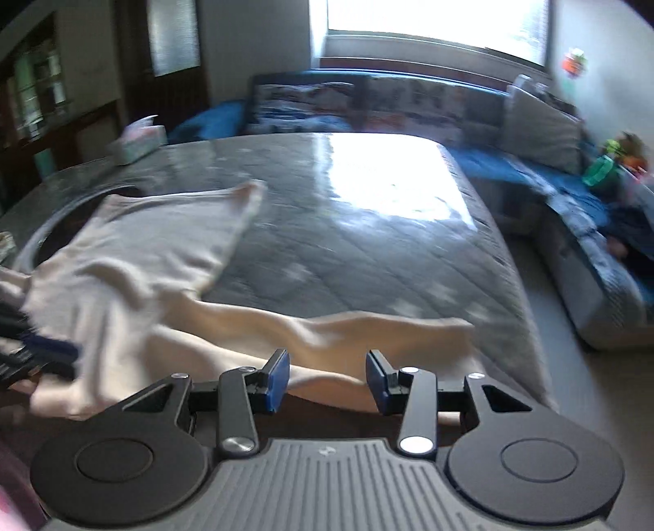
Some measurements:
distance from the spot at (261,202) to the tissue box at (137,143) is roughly 0.467 m
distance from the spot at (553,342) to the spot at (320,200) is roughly 1.155 m
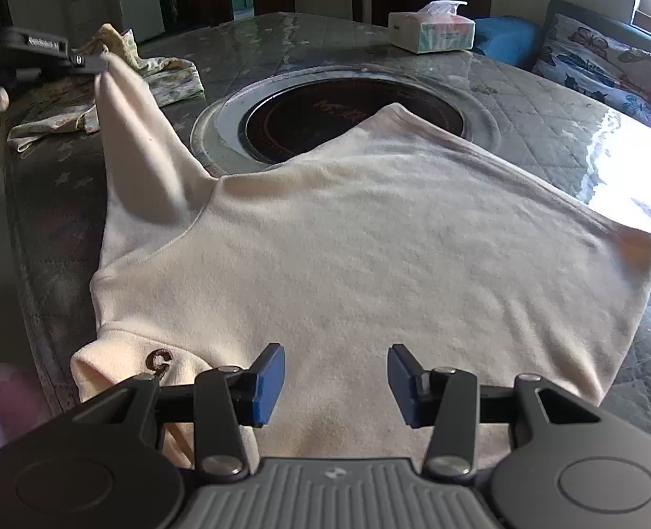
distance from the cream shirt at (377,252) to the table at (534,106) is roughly 0.340 m
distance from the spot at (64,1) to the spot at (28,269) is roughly 4.713 m
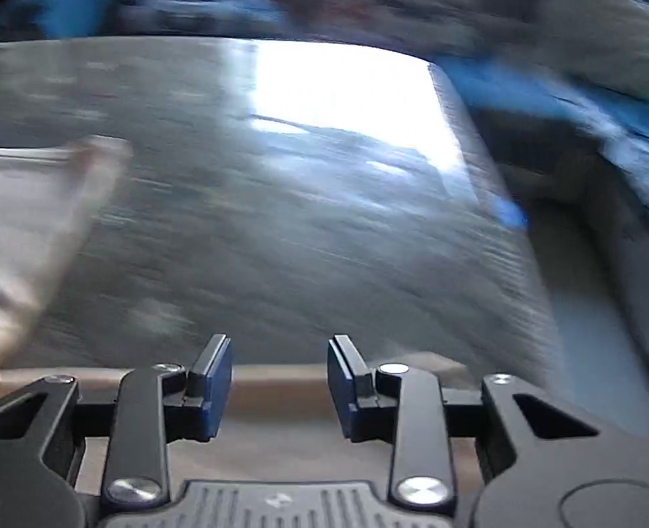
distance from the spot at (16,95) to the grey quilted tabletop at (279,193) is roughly 0.315 m
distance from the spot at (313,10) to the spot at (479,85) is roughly 0.667 m
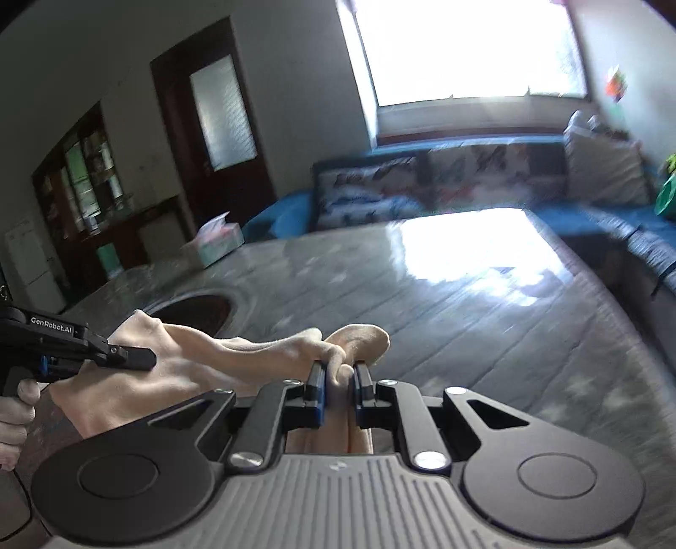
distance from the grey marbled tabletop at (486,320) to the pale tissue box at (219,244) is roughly 0.595 m
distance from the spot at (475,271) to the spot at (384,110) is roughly 2.431 m
